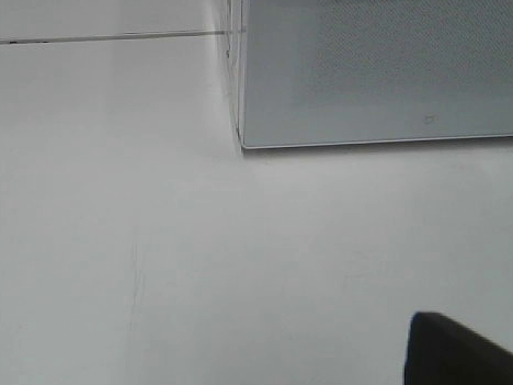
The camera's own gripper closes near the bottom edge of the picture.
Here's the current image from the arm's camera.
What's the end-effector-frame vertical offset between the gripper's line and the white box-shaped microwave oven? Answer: 3.7 centimeters up
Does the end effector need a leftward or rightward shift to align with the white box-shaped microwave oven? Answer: Right
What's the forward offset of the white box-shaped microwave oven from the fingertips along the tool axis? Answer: 37.9 centimeters
